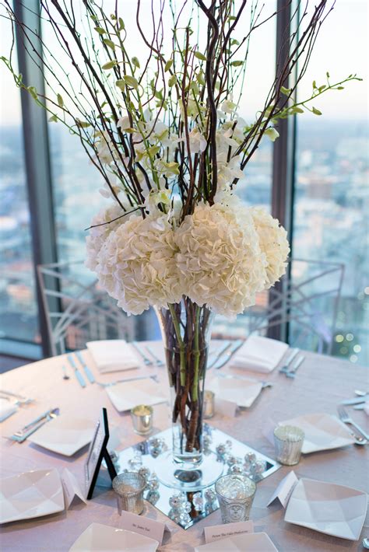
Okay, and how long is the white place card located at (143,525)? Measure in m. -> 0.10 m.
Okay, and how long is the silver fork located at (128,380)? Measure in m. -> 0.15 m.
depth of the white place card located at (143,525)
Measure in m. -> 1.58 m.
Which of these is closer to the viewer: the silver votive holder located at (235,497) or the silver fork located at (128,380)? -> The silver votive holder.
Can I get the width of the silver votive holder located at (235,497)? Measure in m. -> 0.07 m.
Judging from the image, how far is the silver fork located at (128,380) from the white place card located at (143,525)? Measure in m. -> 0.60 m.
